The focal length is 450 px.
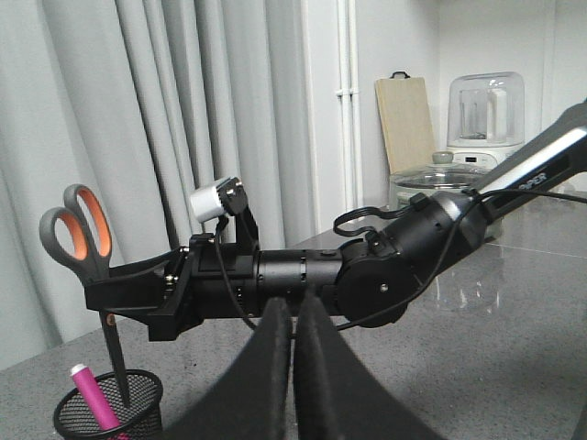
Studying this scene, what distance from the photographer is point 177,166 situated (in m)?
0.829

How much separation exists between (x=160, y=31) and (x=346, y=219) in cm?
54.1

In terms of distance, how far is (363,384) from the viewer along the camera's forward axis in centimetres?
6.9

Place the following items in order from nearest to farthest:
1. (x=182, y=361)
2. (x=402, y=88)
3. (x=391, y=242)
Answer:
(x=391, y=242) → (x=182, y=361) → (x=402, y=88)

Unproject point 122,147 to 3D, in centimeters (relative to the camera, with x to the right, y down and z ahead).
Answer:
(-28.8, -8.8, 75.9)

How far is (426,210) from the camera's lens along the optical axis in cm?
35.6

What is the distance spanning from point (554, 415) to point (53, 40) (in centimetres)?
79.0

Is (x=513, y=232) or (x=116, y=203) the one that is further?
(x=513, y=232)

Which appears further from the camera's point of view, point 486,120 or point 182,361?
point 486,120

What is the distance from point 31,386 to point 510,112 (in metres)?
1.244

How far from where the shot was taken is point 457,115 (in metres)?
1.353

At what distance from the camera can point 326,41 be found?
1102 millimetres

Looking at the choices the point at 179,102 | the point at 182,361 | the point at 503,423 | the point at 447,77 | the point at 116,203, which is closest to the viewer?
the point at 503,423

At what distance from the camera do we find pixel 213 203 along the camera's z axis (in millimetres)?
334

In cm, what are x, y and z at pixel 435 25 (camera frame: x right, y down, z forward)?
(46.1, -57.1, 148.1)

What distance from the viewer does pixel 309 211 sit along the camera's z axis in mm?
1122

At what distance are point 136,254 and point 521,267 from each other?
0.696m

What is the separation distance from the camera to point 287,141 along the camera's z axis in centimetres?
104.5

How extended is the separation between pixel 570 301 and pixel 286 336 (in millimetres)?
744

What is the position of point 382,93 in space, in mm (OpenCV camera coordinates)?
(250, -299, 1271)

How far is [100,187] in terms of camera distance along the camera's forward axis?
734 millimetres

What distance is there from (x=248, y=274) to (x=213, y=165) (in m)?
0.591

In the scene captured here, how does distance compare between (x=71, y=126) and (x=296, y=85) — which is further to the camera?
(x=296, y=85)
